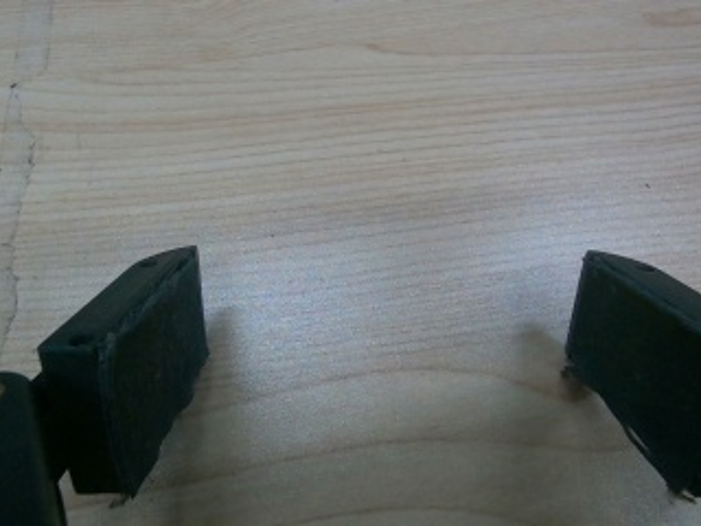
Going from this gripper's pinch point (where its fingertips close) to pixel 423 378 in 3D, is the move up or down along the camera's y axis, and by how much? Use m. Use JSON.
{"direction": "down", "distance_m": 0.025}

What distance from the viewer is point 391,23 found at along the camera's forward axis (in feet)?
0.613

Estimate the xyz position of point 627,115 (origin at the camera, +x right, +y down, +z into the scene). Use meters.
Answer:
(0.101, -0.054, 0.174)

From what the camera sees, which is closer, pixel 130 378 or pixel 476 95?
pixel 130 378

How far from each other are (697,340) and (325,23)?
16.7cm

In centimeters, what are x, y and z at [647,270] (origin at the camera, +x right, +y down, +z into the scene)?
(5.5, 0.1, 8.9)

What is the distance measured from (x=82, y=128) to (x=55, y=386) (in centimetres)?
12.6

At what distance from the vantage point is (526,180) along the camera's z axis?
161mm

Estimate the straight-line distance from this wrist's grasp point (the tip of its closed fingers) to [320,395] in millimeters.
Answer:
37

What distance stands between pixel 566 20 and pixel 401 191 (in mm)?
107

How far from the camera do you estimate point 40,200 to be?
0.494 ft

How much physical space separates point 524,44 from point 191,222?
0.469 ft

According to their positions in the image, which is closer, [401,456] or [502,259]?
[401,456]

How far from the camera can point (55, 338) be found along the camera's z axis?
6.6 centimetres

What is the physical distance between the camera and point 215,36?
0.181 metres

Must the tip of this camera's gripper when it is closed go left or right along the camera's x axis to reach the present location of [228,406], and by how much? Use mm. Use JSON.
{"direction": "left", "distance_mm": 41}

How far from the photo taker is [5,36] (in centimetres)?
17.7

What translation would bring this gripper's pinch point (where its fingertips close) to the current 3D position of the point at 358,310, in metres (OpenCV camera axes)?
(-0.006, 0.006, 0.027)

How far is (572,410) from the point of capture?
13.2 centimetres

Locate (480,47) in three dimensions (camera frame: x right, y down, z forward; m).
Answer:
(0.050, -0.084, 0.184)

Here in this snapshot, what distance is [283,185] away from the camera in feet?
0.513

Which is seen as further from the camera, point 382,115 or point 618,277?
point 382,115

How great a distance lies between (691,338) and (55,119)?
18.9cm

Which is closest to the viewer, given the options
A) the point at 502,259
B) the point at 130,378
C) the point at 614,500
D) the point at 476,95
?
the point at 130,378

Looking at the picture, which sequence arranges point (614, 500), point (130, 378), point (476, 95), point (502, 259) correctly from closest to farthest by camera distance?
point (130, 378) < point (614, 500) < point (502, 259) < point (476, 95)

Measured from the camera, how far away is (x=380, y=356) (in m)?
0.136

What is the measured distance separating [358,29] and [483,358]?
13.2cm
